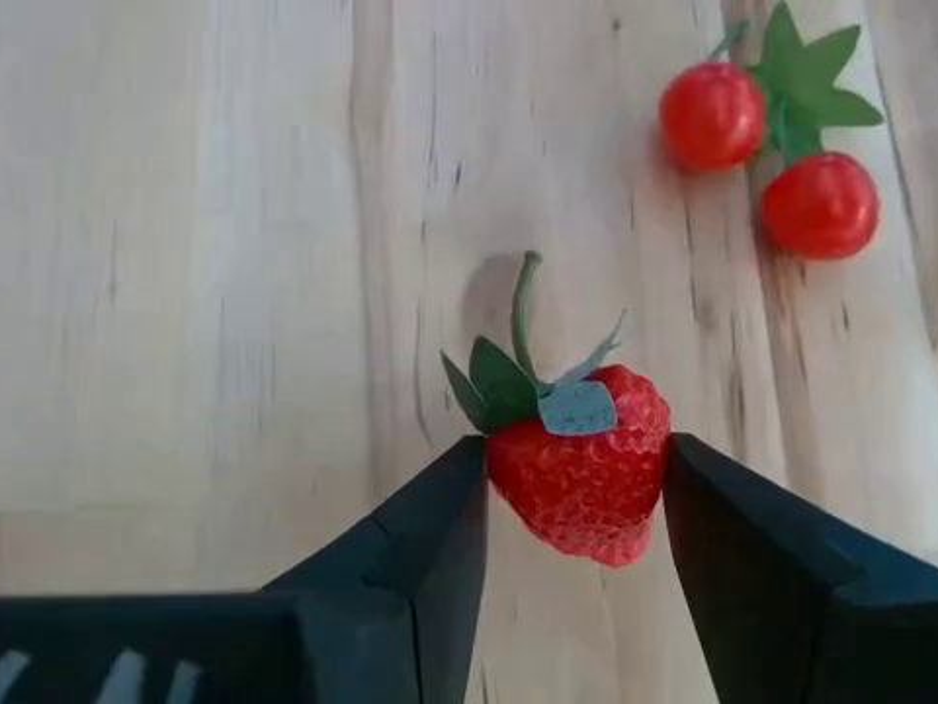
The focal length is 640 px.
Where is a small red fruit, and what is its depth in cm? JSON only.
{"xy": [821, 204], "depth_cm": 14.2}
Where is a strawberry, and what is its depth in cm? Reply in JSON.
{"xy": [579, 429], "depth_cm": 10.4}
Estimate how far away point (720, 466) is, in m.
0.091
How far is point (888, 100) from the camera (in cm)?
17.2
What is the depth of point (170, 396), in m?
0.129
